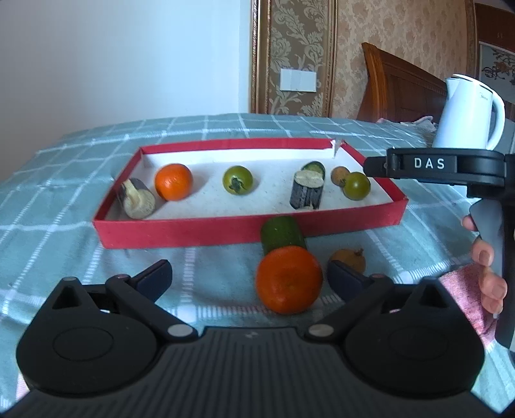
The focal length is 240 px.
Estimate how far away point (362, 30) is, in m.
0.88
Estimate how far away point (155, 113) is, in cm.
79.7
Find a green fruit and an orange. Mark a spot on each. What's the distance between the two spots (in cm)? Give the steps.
Green fruit: pixel (237, 180), depth: about 25.5 cm
Orange: pixel (288, 275), depth: about 13.2 cm
Offset in the image plane: about 7.5 cm
Depth offset = 25.5 - 13.2 = 12.3 cm
Total distance = sqrt(offset in the image plane^2 + depth offset^2) = sqrt(7.5^2 + 12.3^2) = 14.4 cm
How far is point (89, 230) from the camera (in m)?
0.21
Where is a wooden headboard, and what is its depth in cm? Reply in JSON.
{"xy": [401, 92], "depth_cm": 105.0}
